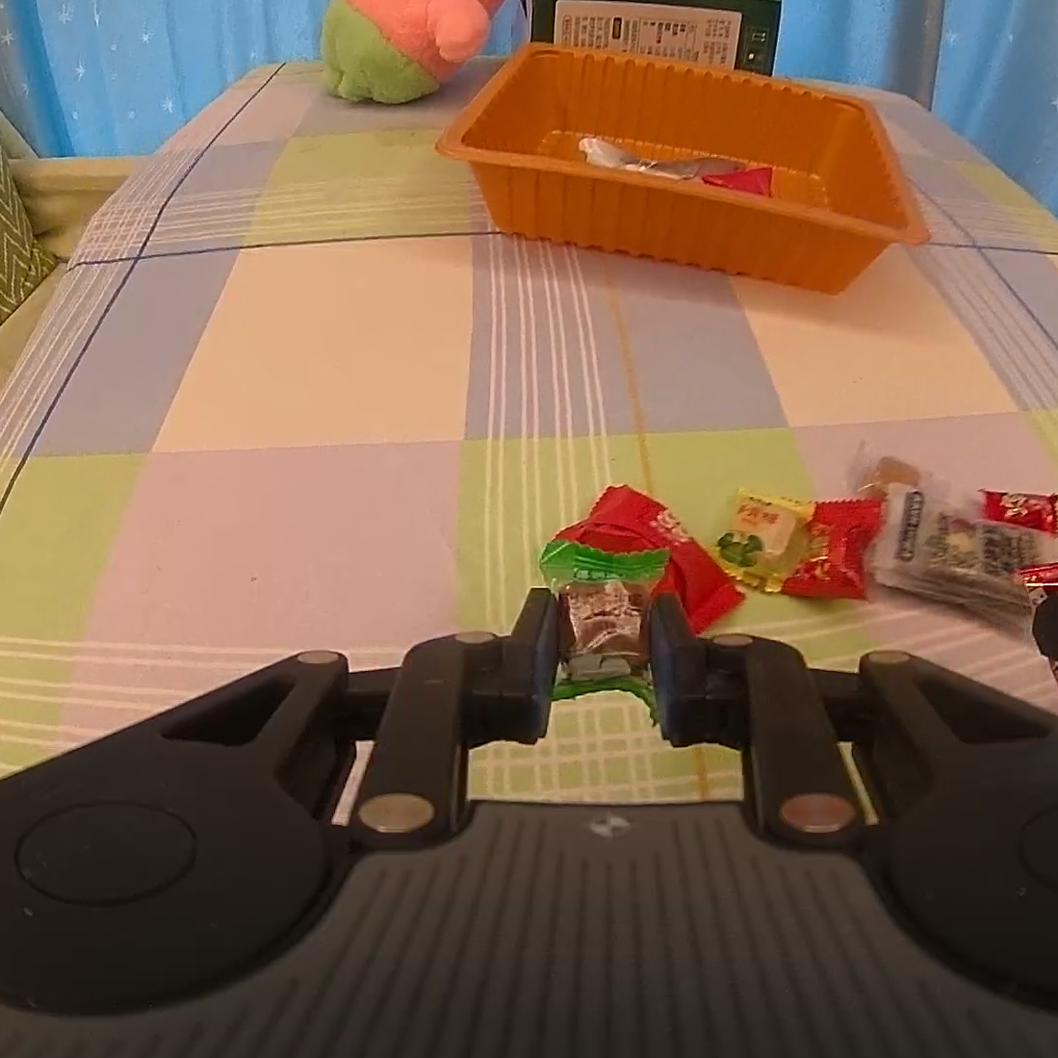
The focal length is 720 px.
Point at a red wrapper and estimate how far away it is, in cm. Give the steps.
Location: (624, 521)
Edges: (591, 509), (735, 606)
Size in pixels = √((735 − 591)² + (606 − 509)²) = 174 px
Physical size ≈ 6.3 cm
Distance from the camera = focal length × physical size ÷ size in pixels = 720 × 6.3 ÷ 174 = 26.1 cm
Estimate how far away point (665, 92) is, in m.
0.498
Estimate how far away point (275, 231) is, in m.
0.412
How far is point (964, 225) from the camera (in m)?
0.507
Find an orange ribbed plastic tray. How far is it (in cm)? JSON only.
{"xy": [629, 104], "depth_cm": 50.6}
